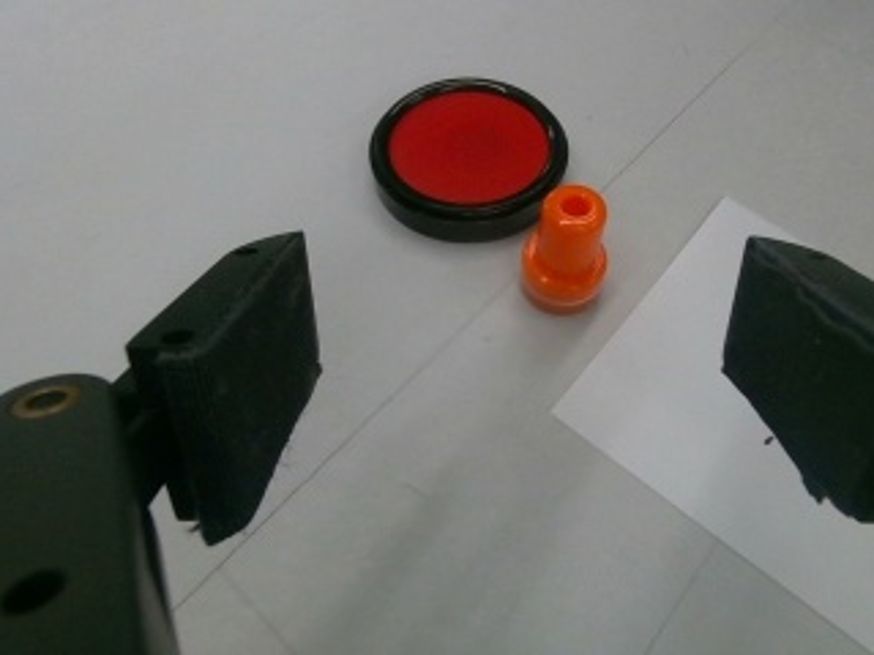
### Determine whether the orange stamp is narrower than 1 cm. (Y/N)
N

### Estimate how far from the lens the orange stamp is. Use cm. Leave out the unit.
16.4

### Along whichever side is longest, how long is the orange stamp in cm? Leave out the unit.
3.9

